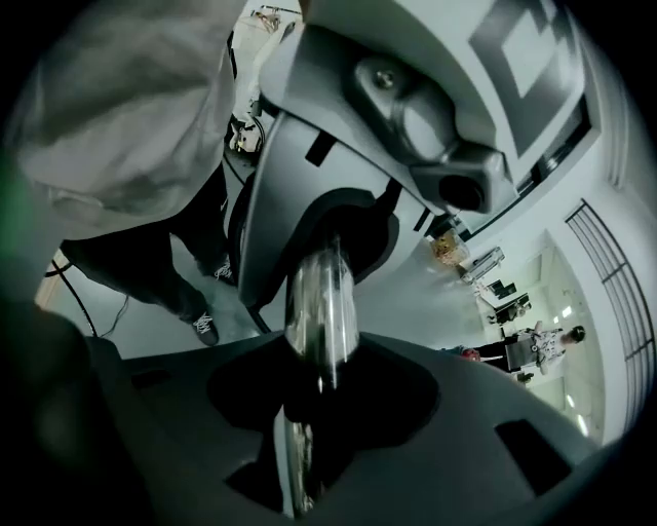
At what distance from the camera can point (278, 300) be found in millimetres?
932

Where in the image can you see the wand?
[321, 299]

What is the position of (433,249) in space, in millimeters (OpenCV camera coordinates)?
(2211, -158, 2720)

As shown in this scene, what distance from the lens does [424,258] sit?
90.49 inches

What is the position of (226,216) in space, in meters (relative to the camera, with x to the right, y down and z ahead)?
(-0.747, -0.315, 1.068)

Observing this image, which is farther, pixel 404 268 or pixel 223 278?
pixel 404 268

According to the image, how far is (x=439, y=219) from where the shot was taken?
2.44 meters

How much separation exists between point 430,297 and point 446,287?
2.563ft

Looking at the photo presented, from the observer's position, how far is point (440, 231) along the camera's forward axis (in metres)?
2.68

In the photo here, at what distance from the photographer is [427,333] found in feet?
4.67

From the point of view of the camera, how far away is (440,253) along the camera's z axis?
8.354ft

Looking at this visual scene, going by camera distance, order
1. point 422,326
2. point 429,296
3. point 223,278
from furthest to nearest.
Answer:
point 429,296 → point 422,326 → point 223,278

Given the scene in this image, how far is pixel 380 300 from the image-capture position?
1.34 metres

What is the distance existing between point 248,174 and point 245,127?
1.619ft

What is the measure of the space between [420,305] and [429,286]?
52.1 centimetres

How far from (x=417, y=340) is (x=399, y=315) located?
33.3 cm

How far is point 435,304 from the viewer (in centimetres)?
179.2
